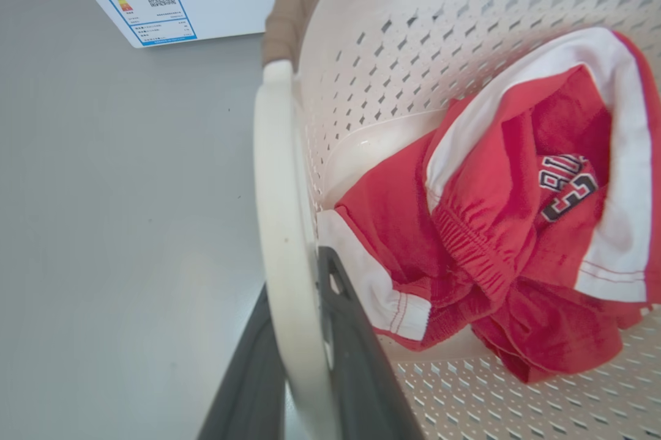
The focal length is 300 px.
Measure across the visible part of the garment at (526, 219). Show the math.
Physical span ~ 17.7 cm
Endpoints: (451, 104), (614, 354)
Span in pixels = sqrt((614 - 451)**2 + (354 - 104)**2) = 298 px
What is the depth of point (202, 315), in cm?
22.8
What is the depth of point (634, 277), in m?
0.145
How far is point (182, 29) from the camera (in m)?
0.220
